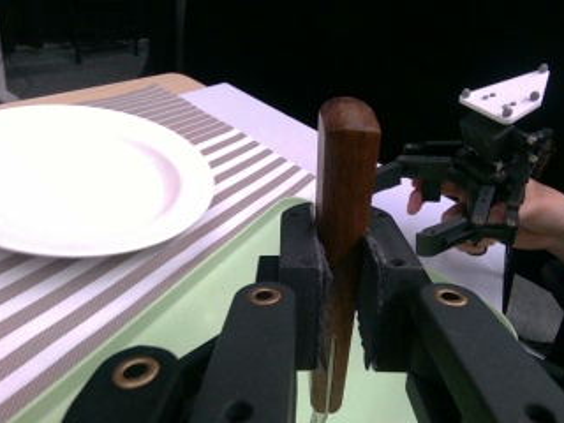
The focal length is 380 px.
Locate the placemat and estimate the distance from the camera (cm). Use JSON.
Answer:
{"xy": [32, 298], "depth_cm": 26.2}

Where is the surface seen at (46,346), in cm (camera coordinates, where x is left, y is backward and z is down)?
(14.4, -24.0, 8.3)

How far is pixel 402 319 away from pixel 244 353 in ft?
0.123

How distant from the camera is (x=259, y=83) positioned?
4.103 feet

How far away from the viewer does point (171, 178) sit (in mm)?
373

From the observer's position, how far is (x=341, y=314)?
9.6 cm

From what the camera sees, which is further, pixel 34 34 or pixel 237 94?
pixel 34 34

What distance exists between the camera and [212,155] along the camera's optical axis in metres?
0.465

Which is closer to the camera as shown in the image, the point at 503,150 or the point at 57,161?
the point at 503,150

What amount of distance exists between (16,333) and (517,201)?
14.24 inches

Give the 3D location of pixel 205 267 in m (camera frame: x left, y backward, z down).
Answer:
(0.061, -0.311, 0.045)

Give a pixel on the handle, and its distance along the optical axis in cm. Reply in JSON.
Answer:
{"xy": [346, 185], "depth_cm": 8.1}

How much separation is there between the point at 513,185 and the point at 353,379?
19.9cm

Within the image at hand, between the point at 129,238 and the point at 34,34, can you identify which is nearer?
the point at 129,238

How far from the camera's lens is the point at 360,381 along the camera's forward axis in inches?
10.99

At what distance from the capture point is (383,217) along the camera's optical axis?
0.098m

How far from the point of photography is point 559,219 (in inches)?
13.13

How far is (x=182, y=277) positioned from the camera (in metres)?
0.292

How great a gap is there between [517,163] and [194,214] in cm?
26.8
